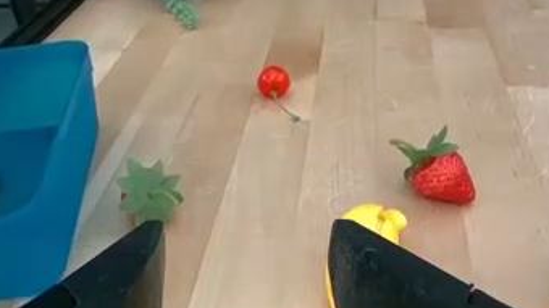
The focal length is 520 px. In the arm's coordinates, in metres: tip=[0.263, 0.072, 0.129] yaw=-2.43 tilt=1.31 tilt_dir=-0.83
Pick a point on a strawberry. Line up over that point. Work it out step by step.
Strawberry: at (436, 174)
Spot straight below the gripper: below the picture
Gap right in the picture ≈ 0.110 m
Gap up in the picture ≈ 0.157 m
Picture right, in the arm's axes = (cos(yaw), sin(yaw)) = (cos(-2.43), sin(-2.43)) = (-0.757, -0.653)
Picture up, in the arm's axes = (-sin(yaw), cos(yaw)) = (0.653, -0.757)
Move = gap right * picture right + gap up * picture up = 0.110 * (-0.757, -0.653) + 0.157 * (0.653, -0.757) = (0.019, -0.191) m
Goal = tip + move = (0.263, 0.072) + (0.019, -0.191) = (0.282, -0.119) m
Distance to move = sqrt(0.019^2 + (-0.191)^2) = 0.192 m
Lined up before moving (within 0.02 m)? 0.192 >= 0.02, so no
